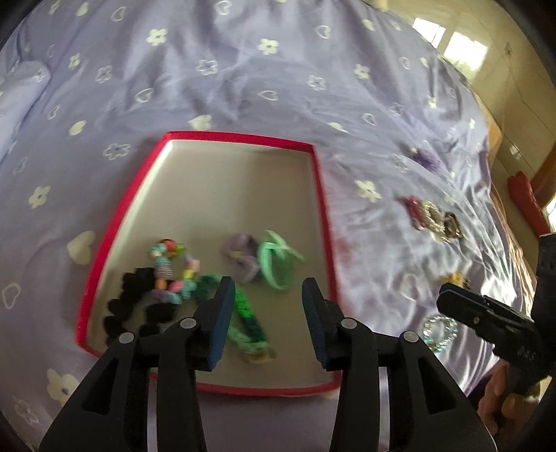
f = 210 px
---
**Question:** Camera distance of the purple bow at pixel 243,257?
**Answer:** Around 183 mm

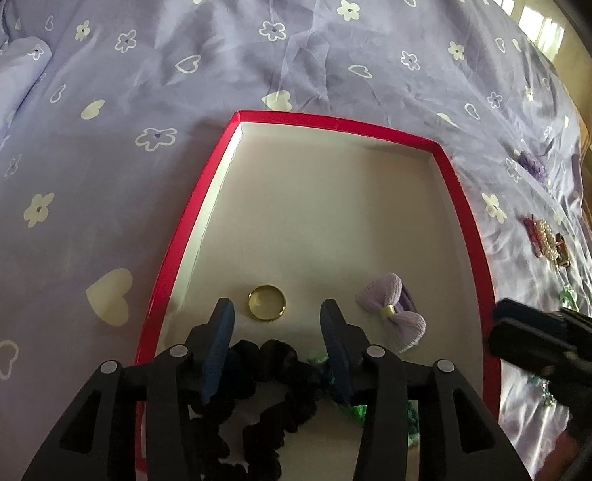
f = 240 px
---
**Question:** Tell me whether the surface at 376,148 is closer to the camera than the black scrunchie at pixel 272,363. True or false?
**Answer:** False

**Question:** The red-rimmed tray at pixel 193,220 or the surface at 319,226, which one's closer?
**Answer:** The red-rimmed tray at pixel 193,220

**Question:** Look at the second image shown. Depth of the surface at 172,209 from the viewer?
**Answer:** Around 160 mm

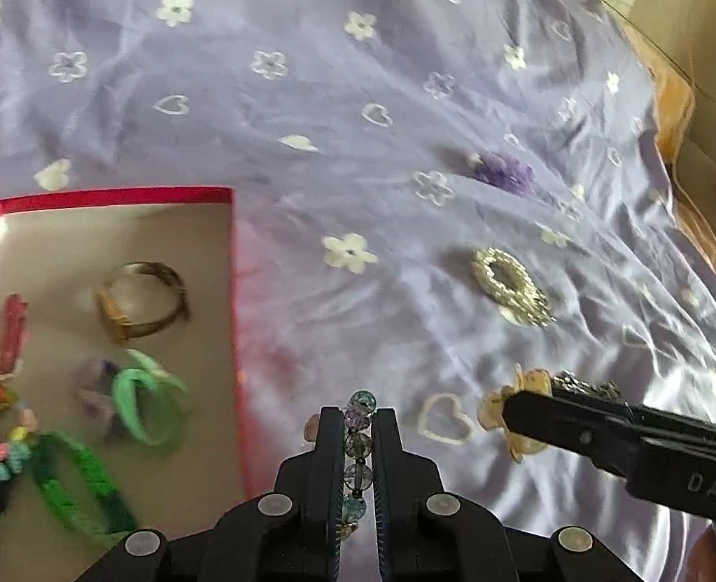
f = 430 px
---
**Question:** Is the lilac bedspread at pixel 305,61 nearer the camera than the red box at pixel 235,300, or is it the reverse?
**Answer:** The red box

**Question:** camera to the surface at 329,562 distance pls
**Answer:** Around 66 mm

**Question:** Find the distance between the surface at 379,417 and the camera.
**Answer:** Around 111 mm

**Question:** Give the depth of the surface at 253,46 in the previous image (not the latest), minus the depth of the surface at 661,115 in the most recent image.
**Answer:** -660 mm

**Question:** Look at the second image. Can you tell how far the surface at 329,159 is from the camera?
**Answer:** Around 213 mm

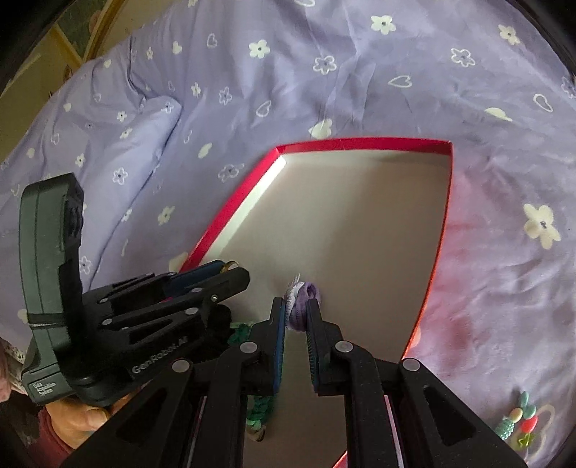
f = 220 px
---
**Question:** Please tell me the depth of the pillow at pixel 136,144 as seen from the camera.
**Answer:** Around 443 mm

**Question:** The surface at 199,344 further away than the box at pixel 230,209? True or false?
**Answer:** False

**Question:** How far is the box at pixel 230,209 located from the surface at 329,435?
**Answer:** Around 231 mm

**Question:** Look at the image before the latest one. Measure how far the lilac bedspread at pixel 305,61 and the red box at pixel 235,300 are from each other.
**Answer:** Around 370 mm

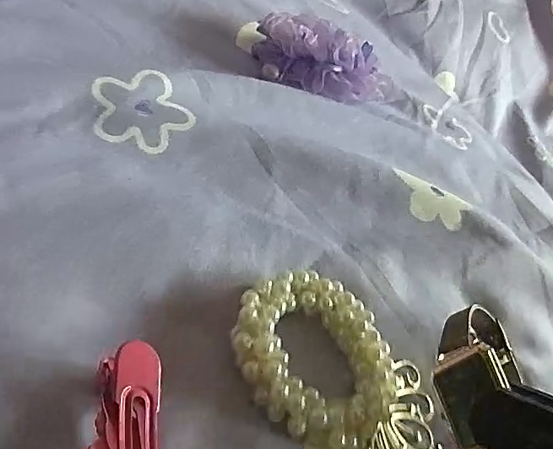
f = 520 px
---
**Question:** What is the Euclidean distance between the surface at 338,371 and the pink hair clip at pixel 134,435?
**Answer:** Around 78 mm

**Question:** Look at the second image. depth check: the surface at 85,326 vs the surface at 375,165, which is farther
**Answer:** The surface at 375,165

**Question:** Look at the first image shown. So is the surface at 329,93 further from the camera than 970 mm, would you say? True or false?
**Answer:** False

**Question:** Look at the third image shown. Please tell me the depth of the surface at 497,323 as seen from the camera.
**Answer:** Around 332 mm

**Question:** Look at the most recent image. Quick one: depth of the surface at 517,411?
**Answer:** Around 138 mm

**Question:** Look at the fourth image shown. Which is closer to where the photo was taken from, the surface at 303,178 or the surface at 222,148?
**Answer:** The surface at 303,178

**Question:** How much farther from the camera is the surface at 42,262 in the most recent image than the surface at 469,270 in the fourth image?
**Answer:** 41 mm

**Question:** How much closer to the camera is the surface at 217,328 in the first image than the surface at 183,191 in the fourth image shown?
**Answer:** 273 mm

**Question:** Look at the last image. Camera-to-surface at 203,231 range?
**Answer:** Around 186 mm

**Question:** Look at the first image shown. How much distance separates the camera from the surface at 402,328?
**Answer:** Around 175 mm

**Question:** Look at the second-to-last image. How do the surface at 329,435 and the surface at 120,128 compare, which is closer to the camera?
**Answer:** The surface at 329,435

